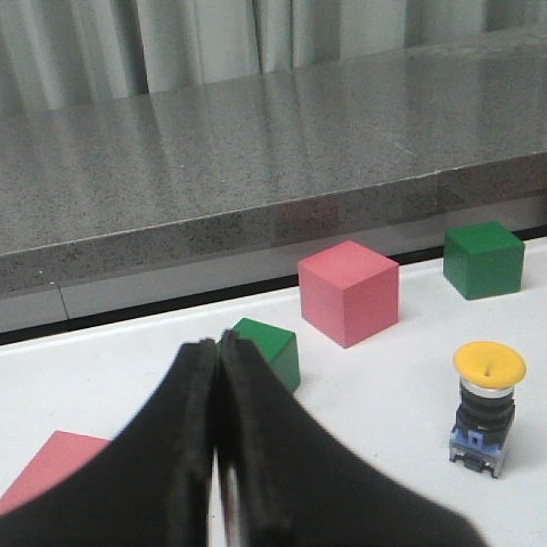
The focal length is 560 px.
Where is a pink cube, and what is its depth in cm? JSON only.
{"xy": [348, 282], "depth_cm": 45.3}
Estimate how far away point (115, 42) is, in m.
1.060
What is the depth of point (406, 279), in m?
0.549
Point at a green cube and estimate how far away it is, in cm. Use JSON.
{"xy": [482, 253], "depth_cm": 48.4}
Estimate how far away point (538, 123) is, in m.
0.603
